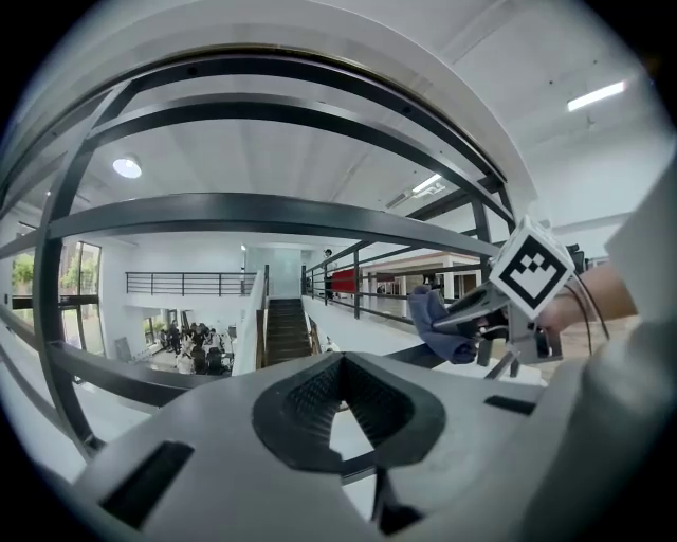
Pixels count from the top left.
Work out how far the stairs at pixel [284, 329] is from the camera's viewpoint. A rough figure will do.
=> The stairs at pixel [284, 329] sits about 4.7 m away.
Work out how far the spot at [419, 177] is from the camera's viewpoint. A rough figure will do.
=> The spot at [419, 177] sits about 3.9 m away.
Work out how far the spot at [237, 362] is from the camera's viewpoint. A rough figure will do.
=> The spot at [237, 362] sits about 1.9 m away.
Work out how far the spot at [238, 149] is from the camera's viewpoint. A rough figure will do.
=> The spot at [238, 149] sits about 2.9 m away.
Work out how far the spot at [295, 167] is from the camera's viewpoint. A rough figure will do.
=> The spot at [295, 167] sits about 3.9 m away.
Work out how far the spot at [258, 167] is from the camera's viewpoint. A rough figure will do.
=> The spot at [258, 167] sits about 3.7 m away.
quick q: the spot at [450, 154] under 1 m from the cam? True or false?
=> false
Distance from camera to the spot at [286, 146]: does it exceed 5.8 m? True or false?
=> false
